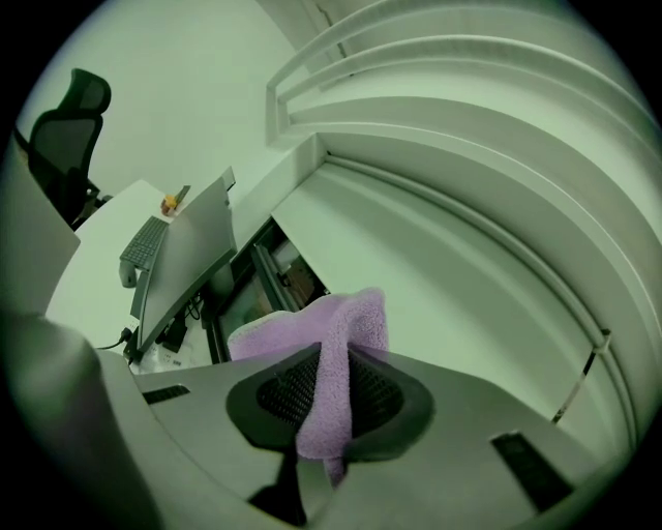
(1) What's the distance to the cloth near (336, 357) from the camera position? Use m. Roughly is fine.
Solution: About 0.10 m.
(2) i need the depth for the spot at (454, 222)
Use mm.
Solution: About 517 mm.
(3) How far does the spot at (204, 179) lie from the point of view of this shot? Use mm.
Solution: About 1191 mm.
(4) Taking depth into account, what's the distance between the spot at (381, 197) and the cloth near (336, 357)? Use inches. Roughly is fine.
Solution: About 30 in.
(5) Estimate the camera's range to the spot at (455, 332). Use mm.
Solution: About 391 mm.
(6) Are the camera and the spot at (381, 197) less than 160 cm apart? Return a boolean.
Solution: True
